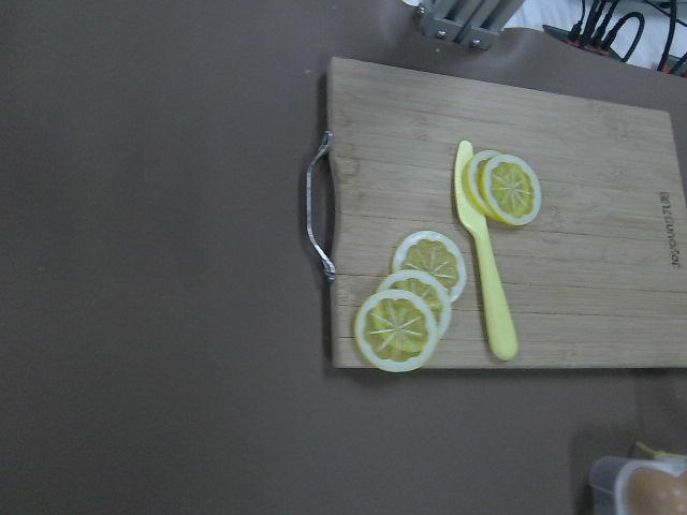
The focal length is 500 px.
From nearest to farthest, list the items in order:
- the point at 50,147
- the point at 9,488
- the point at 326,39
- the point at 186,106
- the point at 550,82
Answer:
the point at 9,488, the point at 50,147, the point at 186,106, the point at 326,39, the point at 550,82

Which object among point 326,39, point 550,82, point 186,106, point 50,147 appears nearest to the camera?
point 50,147

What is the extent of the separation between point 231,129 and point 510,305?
0.819 ft

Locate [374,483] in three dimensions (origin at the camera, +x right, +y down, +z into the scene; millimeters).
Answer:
(21, 154, 344)

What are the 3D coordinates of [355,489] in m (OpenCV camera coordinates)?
(0.008, 0.156, 0.340)

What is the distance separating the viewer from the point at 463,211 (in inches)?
15.11

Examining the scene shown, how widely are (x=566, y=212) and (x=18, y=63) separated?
0.427 metres

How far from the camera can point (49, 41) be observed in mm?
351

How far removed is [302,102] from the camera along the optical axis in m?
0.392

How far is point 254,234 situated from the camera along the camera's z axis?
360mm

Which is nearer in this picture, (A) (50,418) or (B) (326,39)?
(A) (50,418)

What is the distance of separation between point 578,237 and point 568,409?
0.456 ft

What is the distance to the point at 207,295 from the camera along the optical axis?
342 mm

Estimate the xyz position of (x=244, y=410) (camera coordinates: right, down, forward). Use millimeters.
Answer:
(-66, 100, 333)

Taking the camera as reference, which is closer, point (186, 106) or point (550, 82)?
point (186, 106)

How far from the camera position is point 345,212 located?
36.4 centimetres

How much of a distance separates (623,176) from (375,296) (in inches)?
10.37

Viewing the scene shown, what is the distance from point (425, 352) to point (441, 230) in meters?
0.095

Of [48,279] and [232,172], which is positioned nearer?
[48,279]

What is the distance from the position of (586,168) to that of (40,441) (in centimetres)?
45.5

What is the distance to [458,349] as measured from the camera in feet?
1.196

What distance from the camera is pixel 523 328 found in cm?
38.1

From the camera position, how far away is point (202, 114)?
14.52 inches
